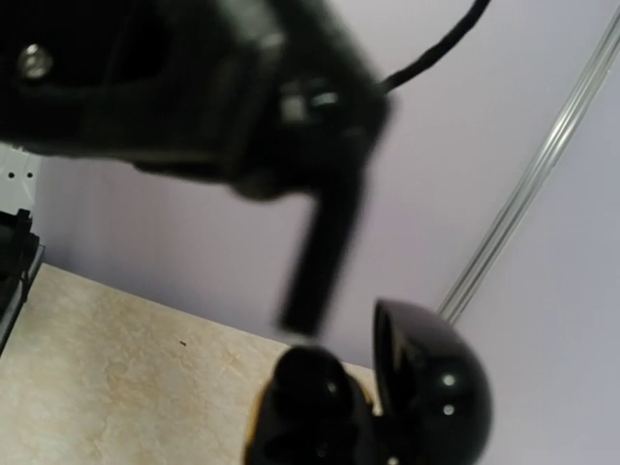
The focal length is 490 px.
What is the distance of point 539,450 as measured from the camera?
0.687 metres

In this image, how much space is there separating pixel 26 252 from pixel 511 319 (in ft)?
2.512

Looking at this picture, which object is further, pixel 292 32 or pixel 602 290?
pixel 602 290

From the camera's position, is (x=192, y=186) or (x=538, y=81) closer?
(x=192, y=186)

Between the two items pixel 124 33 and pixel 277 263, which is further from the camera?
pixel 277 263

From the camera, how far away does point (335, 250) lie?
0.188 ft

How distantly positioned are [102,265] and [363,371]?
0.499 m

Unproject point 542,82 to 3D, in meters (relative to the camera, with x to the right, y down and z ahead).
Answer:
(0.435, -0.274, 0.831)

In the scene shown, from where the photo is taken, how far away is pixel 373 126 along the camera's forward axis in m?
0.061

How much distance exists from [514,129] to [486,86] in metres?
0.107

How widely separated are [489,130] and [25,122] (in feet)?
2.828

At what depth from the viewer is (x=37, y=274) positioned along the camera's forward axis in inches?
25.28

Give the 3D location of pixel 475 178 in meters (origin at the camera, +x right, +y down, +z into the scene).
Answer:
(0.311, -0.099, 0.873)

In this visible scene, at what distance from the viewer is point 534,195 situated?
89.1cm

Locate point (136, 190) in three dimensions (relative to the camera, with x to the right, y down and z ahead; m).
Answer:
(-0.253, -0.063, 0.718)

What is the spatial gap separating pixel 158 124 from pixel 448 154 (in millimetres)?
829

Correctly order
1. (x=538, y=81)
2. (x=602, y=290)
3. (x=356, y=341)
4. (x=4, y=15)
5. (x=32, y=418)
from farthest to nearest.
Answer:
(x=356, y=341) > (x=538, y=81) > (x=602, y=290) > (x=32, y=418) > (x=4, y=15)

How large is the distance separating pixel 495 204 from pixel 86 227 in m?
0.725

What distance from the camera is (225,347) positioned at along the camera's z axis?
2.413 ft

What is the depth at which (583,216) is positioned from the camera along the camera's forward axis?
2.553 ft

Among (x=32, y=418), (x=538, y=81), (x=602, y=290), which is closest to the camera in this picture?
(x=32, y=418)

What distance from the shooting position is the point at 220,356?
70.6cm

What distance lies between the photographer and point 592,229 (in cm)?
75.4
